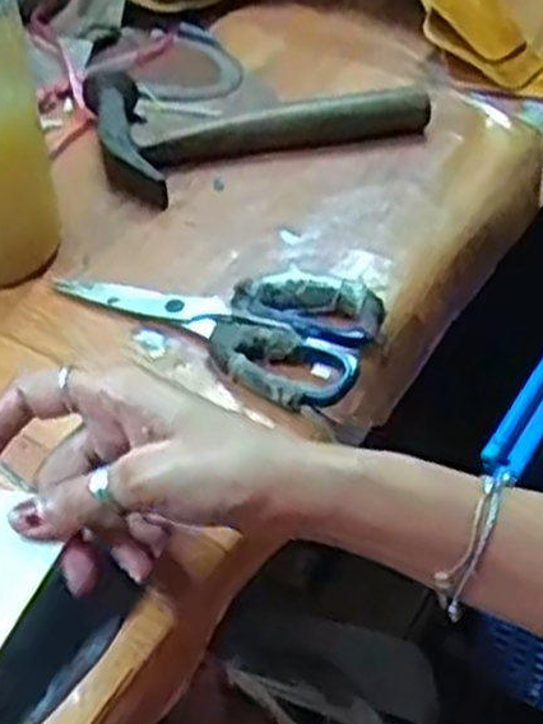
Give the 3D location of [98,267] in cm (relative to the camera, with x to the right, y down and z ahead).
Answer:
(-10.5, -5.6, 62.9)

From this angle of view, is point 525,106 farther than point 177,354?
Yes

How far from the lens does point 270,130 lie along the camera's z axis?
2.187 ft

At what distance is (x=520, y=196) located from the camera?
2.221ft

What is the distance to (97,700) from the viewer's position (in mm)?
404

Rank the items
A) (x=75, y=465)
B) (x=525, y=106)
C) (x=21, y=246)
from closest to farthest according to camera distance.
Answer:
(x=75, y=465)
(x=21, y=246)
(x=525, y=106)

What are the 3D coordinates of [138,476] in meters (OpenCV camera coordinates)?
(-0.051, 0.044, 0.384)

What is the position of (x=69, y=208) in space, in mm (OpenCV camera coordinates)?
(-127, -95, 658)

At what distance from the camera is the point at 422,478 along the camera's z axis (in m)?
0.401

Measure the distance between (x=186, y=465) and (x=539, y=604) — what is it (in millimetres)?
159

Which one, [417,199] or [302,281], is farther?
[417,199]

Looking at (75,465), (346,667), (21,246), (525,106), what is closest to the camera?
(75,465)

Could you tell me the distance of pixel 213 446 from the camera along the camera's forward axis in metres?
0.387

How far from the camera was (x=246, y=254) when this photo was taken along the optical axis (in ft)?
1.991

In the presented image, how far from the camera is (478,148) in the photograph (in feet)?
2.256

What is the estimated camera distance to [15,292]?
22.96 inches

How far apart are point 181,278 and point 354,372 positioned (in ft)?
0.455

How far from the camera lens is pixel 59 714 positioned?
0.394 m

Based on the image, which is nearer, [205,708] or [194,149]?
[205,708]

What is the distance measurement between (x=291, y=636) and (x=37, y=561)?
0.479m

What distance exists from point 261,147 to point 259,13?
0.169m

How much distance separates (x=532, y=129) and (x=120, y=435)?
42.2 cm

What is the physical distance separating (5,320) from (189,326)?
0.101 m
